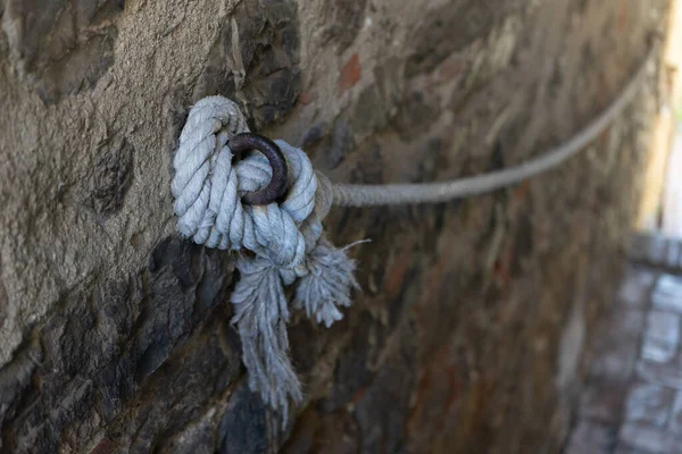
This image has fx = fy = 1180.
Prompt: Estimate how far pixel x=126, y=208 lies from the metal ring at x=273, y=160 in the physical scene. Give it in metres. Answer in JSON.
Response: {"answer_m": 0.157}

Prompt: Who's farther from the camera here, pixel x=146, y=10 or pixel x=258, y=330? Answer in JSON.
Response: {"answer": "pixel x=258, y=330"}

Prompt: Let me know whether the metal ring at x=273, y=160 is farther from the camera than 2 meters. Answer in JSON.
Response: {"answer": false}

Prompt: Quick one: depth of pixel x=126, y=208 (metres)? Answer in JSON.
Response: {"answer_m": 1.178}

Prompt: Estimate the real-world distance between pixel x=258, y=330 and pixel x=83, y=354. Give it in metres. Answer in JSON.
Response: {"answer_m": 0.262}

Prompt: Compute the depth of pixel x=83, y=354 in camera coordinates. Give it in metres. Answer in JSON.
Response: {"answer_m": 1.159}

